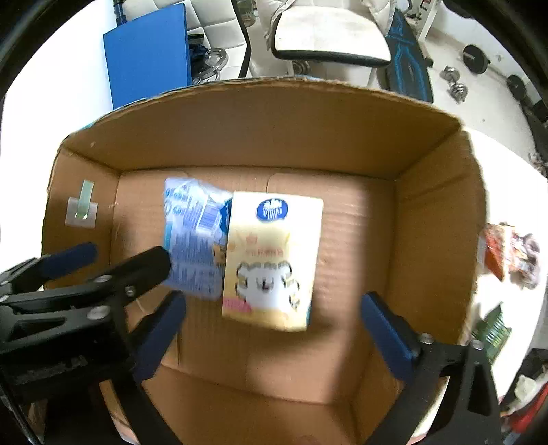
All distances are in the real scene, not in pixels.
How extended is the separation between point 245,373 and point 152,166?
0.248 metres

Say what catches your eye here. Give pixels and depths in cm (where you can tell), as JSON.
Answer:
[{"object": "blue pack", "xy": [194, 240], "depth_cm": 15.9}, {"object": "green packet", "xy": [493, 332]}, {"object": "yellow pack", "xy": [271, 260], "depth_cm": 13.6}]

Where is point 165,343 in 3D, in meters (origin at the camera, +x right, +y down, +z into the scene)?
(-0.049, 0.050, 0.076)

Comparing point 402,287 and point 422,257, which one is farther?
point 402,287

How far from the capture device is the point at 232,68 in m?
0.533

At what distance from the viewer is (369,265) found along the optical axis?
0.559ft

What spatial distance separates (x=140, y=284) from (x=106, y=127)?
137mm

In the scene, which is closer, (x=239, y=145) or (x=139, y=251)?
(x=239, y=145)

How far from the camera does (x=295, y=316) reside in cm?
13.5

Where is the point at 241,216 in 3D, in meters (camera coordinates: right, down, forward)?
(-0.021, -0.010, 0.141)

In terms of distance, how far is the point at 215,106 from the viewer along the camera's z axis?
0.102m

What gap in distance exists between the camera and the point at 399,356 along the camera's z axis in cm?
6.2

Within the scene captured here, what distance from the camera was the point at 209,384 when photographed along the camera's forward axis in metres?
0.184

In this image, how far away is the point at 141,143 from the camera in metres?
0.147

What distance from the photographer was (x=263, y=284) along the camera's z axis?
0.448 ft

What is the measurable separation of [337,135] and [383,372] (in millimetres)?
185

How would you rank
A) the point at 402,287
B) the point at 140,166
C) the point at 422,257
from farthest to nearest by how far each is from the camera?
the point at 140,166
the point at 402,287
the point at 422,257

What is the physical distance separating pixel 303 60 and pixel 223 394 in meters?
0.891
